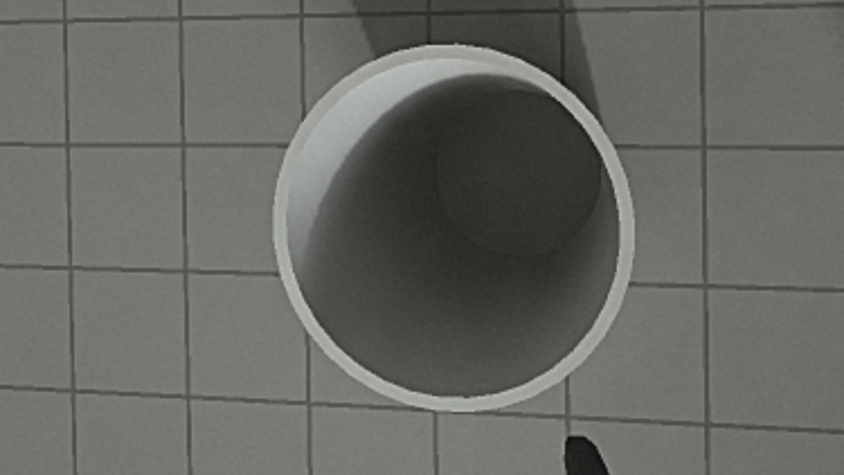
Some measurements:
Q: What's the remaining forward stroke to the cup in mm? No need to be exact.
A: 217 millimeters
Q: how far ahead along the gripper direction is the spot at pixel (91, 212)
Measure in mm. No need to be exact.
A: 252 millimeters
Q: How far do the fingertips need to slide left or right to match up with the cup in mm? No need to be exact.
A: Right: 37 millimeters
